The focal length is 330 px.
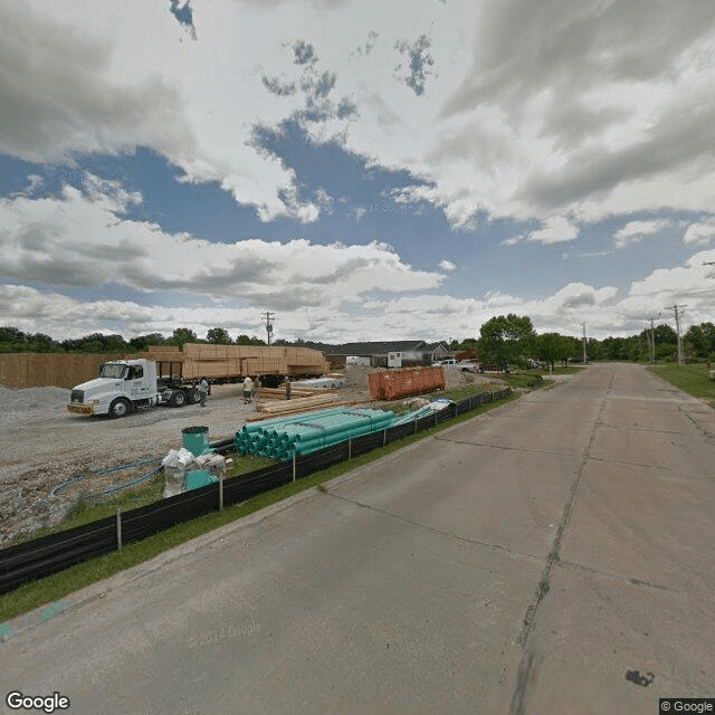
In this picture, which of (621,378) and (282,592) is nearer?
(282,592)

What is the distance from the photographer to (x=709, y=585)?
169 inches

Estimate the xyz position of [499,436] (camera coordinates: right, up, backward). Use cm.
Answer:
(523, -289, -1216)

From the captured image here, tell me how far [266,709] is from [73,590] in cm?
324

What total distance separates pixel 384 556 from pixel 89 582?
4.06 metres

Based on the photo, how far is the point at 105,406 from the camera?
15.7 metres

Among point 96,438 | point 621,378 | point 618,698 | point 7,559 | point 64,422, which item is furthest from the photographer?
point 621,378

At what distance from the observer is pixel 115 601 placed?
4176 millimetres

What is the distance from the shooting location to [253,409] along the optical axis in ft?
60.4

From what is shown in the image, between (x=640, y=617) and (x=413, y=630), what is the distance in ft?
8.67

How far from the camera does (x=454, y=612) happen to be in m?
3.91

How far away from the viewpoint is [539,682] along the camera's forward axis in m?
3.08

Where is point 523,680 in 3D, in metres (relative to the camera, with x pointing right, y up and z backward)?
(1.55, -3.02, -3.10)

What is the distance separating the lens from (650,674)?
314 cm

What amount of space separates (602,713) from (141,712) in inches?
155

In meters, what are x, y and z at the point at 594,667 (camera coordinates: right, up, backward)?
(2.31, -3.01, -3.22)

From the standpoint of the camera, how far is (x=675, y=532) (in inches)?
220

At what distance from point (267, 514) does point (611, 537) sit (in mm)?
6020

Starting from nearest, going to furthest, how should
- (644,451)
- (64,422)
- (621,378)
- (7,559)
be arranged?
(7,559), (644,451), (64,422), (621,378)

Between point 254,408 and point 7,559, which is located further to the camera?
point 254,408

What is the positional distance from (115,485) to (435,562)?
767 cm

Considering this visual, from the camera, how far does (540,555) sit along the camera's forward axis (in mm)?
5008

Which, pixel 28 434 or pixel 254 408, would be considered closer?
pixel 28 434
